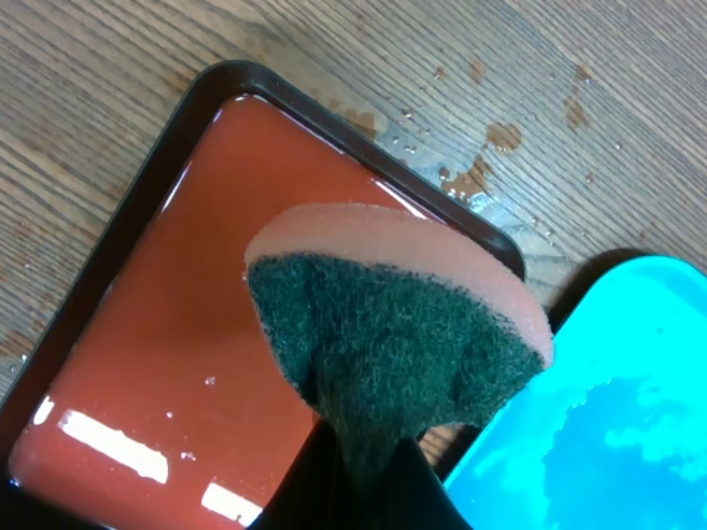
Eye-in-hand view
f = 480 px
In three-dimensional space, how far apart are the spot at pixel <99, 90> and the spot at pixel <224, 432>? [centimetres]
~19.9 centimetres
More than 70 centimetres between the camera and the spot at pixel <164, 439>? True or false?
false
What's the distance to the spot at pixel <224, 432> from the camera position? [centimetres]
~27.9 centimetres
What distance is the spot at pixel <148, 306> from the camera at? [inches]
~10.3 inches
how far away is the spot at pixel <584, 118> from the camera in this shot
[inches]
~10.9 inches
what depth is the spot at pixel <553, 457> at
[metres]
~0.303 metres
